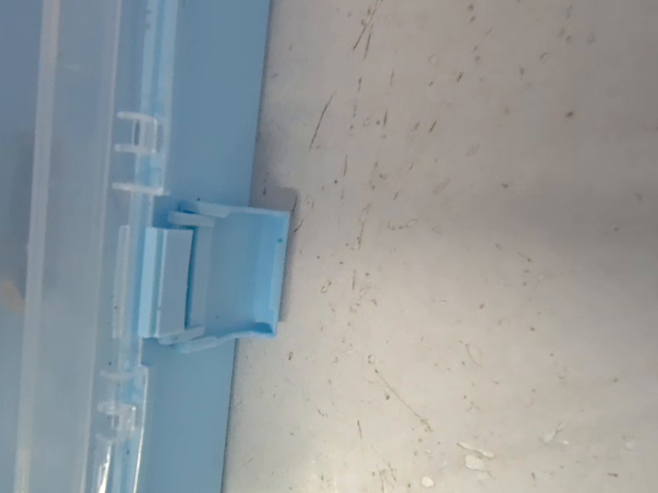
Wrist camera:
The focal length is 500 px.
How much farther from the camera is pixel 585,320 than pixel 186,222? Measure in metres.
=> Behind pixel 186,222, at a greater camera distance, sits pixel 585,320, by 0.027 metres.
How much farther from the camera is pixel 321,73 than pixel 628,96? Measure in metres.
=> Behind pixel 628,96, at a greater camera distance, sits pixel 321,73, by 0.035 metres.
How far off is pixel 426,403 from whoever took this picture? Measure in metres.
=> The distance from the camera to pixel 426,403 is 0.188 metres.
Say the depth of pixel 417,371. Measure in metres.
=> The camera sees pixel 417,371 at a depth of 0.190 metres.
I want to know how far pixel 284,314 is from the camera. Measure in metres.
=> Pixel 284,314 lies at roughly 0.209 metres from the camera.
